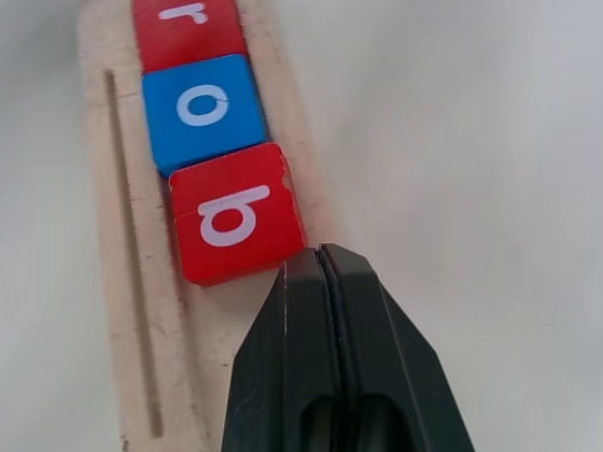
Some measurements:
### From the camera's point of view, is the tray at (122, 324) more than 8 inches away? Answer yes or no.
no

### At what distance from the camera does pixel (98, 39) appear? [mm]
I'd say 136 millimetres.

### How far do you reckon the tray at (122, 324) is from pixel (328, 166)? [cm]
approx 6.9 centimetres

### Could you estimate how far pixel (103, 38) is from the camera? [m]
About 0.136 metres.

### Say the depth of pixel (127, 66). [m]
About 0.132 metres.

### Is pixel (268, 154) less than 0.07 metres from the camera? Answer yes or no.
no

